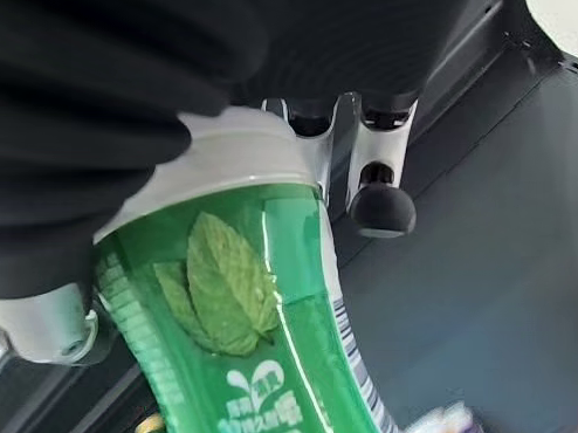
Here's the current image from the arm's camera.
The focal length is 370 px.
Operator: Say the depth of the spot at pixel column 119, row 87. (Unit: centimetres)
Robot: 5.0
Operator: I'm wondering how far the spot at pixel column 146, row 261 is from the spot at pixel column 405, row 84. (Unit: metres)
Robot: 0.066
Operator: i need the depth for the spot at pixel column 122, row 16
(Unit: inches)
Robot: 1.8
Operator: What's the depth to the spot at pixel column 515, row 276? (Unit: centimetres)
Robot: 43.3
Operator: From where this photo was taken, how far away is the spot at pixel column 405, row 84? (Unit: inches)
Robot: 3.3
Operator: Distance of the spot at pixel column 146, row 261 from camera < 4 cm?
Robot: No.
